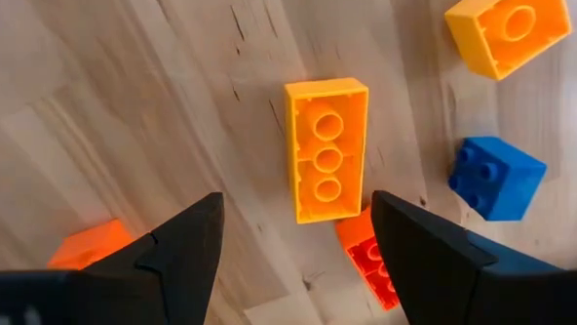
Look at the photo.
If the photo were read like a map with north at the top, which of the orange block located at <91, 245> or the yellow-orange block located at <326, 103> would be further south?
the orange block
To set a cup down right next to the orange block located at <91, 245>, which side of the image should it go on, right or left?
left
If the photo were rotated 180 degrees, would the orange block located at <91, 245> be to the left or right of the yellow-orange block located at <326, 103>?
right
